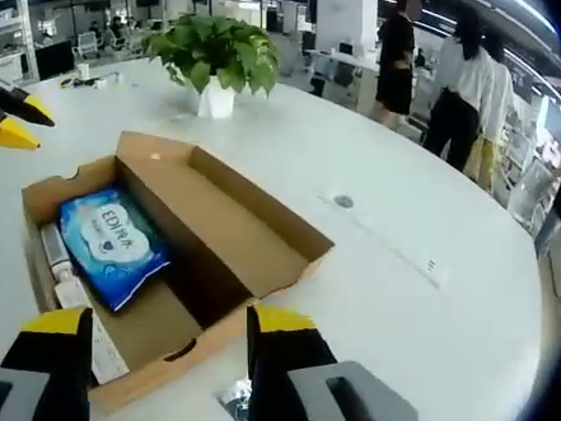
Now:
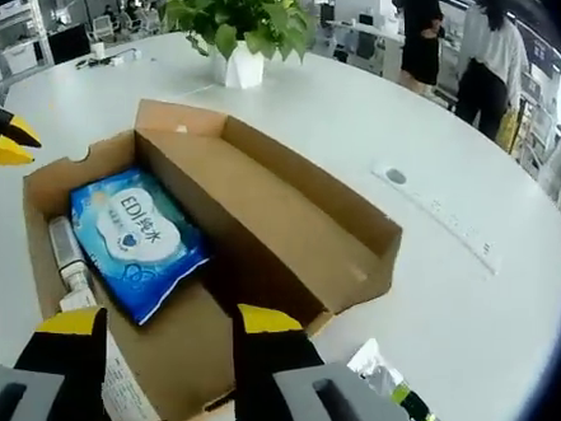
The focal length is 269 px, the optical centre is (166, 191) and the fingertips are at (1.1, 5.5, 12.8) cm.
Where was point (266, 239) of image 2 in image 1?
[215, 248]
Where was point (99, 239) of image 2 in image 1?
[83, 244]
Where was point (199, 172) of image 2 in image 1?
[166, 193]
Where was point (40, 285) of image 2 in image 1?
[33, 277]
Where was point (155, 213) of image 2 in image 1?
[130, 224]
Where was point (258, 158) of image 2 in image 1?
[216, 182]
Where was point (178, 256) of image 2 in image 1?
[147, 259]
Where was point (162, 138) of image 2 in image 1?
[138, 163]
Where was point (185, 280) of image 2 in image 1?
[152, 277]
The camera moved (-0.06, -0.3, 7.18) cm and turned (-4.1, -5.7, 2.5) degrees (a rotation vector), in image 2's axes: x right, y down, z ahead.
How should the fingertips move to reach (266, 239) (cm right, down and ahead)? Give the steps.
In image 1: (215, 248)
Lens distortion: too large to triangulate
Depth by eye ≈ 17.7 cm
Right of the camera ≈ 7.0 cm
Down from the camera ≈ 3.4 cm
From the fingertips = (right, down, depth) − fingertips = (7.0, 3.4, 17.7) − (1.1, 5.5, 12.8) = (5.9, -2.1, 4.9) cm
Between the fingers? no
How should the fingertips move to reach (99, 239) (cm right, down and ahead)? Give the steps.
In image 1: (83, 244)
Lens distortion: too large to triangulate
Depth by eye ≈ 27.9 cm
Right of the camera ≈ -7.1 cm
Down from the camera ≈ 5.1 cm
From the fingertips = (right, down, depth) − fingertips = (-7.1, 5.1, 27.9) − (1.1, 5.5, 12.8) = (-8.2, -0.4, 15.1) cm
Between the fingers? no
